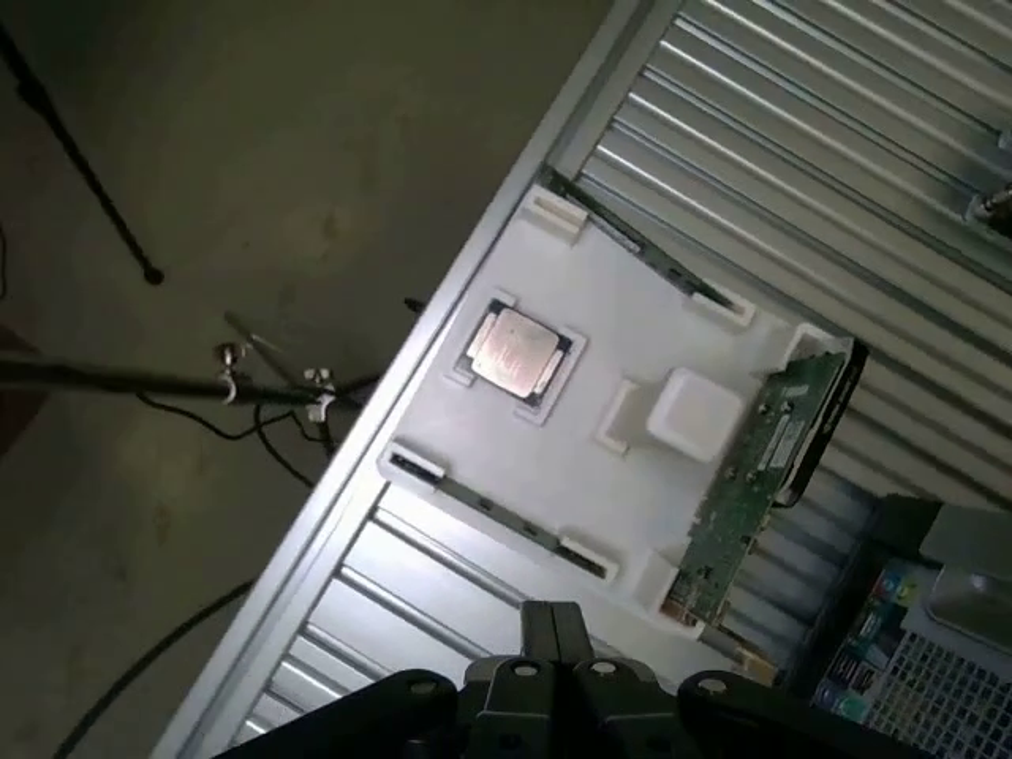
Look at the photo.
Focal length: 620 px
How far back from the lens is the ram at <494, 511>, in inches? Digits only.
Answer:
14
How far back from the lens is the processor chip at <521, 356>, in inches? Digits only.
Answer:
14
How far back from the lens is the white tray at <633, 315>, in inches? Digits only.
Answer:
15
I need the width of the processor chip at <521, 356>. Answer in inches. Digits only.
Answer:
2
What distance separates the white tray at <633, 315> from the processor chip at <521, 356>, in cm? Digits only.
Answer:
7
